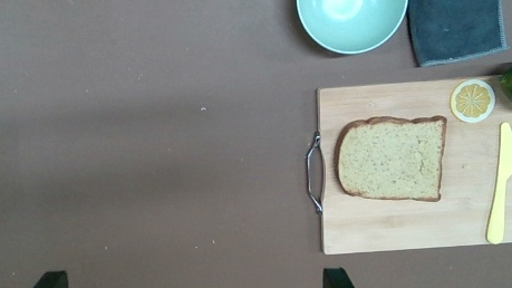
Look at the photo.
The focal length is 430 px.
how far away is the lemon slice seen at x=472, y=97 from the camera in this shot 57.2 centimetres
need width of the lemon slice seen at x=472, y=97 5.8 centimetres
